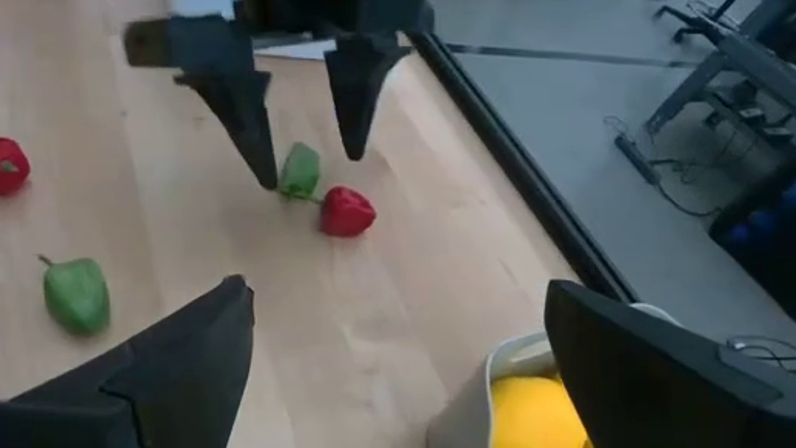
**Question:** If you flipped this picture across its horizontal axis, on which side of the yellow lemon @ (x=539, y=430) would the green pepper @ (x=77, y=294) be: right or left?
**Answer:** left

**Question:** To push the yellow lemon toward the green pepper @ (x=77, y=294), should I put my hand on the left or right side of the yellow lemon, as seen from the camera?
**Answer:** right

**Question:** When a scanner sweeps this picture from top to bottom, does it reach the yellow lemon later than the green pepper @ (x=77, y=294)?
**Answer:** yes

